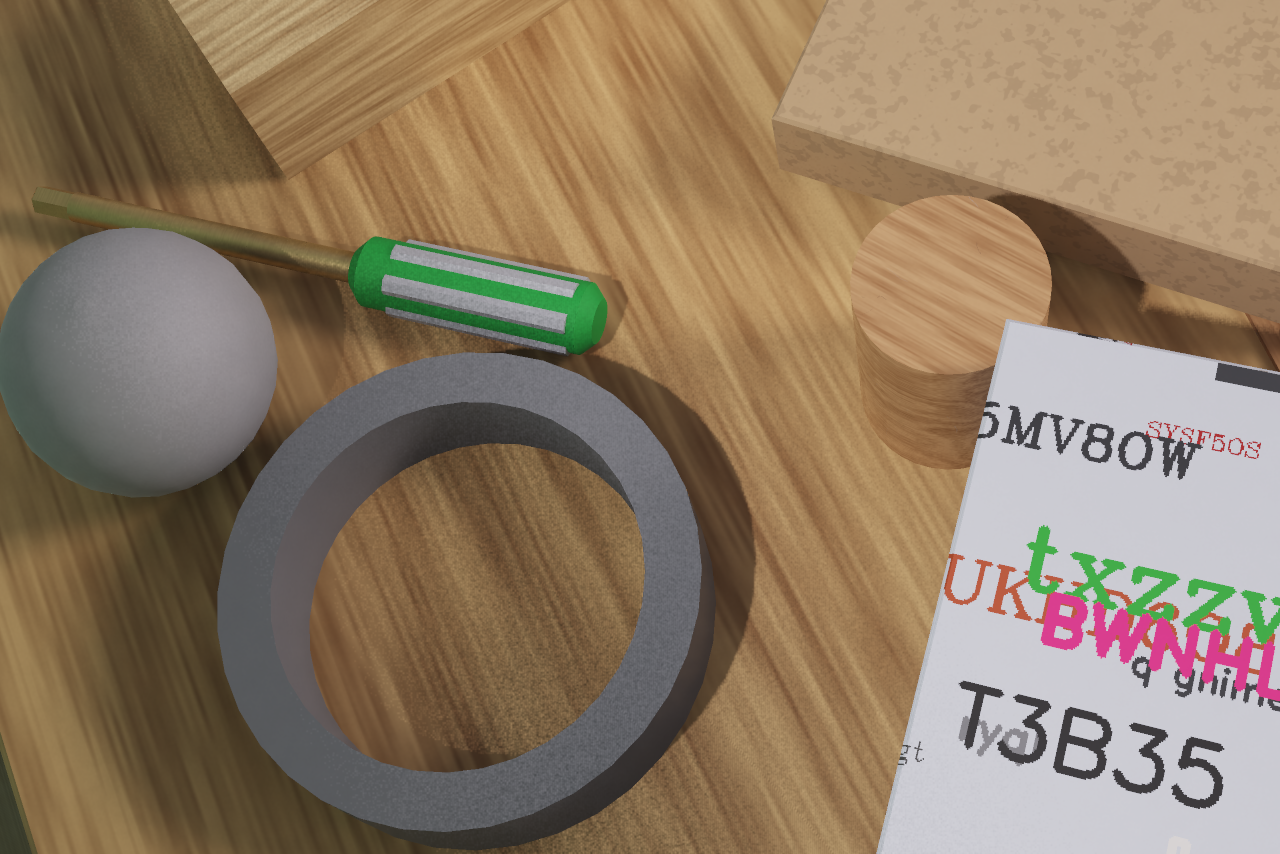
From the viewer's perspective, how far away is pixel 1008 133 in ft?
1.207

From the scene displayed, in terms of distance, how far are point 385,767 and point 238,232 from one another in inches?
5.24

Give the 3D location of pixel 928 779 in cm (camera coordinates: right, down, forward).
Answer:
(4.5, 5.5, 27.9)

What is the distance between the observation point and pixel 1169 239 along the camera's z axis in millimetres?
355

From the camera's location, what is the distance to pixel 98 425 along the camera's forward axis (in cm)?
35.1

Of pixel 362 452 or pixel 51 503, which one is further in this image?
pixel 51 503

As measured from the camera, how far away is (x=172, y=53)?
440 millimetres

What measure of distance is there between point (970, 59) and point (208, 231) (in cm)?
17.3

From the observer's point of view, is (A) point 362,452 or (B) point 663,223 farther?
(B) point 663,223

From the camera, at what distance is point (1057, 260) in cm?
38.3

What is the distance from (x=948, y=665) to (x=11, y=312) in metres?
0.202

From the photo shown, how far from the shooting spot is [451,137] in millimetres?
418

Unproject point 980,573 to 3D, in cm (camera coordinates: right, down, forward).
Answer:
(5.5, 2.4, 28.9)

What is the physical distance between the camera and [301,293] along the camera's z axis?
1.342ft

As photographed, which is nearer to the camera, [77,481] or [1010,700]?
[1010,700]

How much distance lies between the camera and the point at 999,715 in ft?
0.920

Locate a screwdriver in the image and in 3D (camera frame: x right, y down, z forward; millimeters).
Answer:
(391, 275), at (-54, -33, 388)

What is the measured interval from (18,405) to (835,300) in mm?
172
